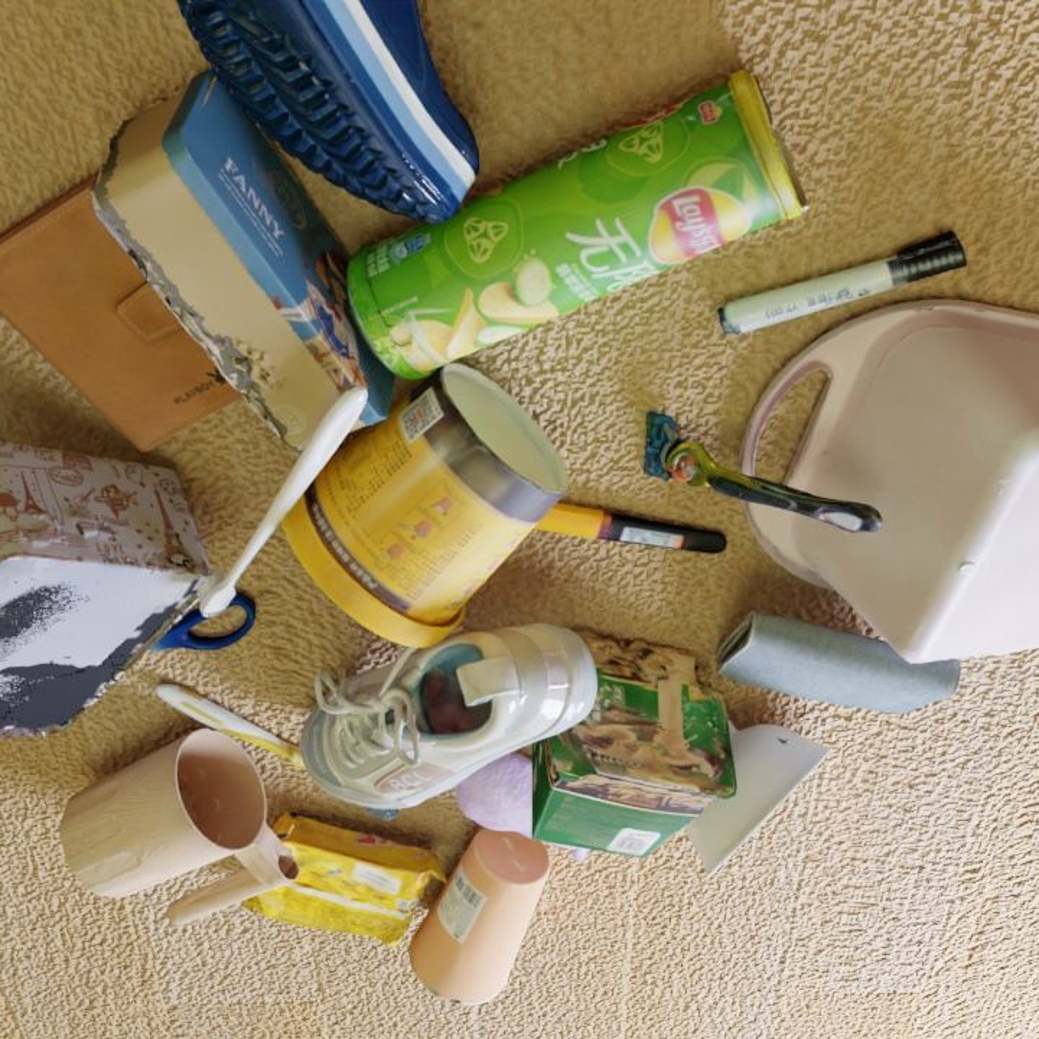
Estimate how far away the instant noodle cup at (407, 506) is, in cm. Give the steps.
Edge pixels: (514, 397), (338, 607)
Actual span ≈ 14.6 cm
Span in pixels = √((514 − 338)² + (607 − 397)²) = 274 px
Focal length ≈ 1320 px
Depth = focal length × actual span / span in pixels = 1320 × 14.6 / 274 = 70.3 cm
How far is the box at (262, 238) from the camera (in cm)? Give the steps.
Edge pixels: (137, 113), (372, 426)
Actual span ≈ 18.5 cm
Span in pixels = √((372 − 137)² + (426 − 113)²) = 391 px
Depth = focal length × actual span / span in pixels = 1320 × 18.5 / 391 = 62.5 cm
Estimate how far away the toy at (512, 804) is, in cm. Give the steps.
Edge pixels: (518, 751), (581, 861)
Actual span ≈ 8.7 cm
Span in pixels = √((581 − 518)² + (861 − 751)²) = 127 px
Depth = focal length × actual span / span in pixels = 1320 × 8.7 / 127 = 90.4 cm
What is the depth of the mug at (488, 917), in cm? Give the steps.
Edge pixels: (510, 832), (444, 998)
Actual span ≈ 13.0 cm
Span in pixels = √((510 − 444)² + (998 − 832)²) = 179 px
Depth = focal length × actual span / span in pixels = 1320 × 13.0 / 179 = 95.9 cm
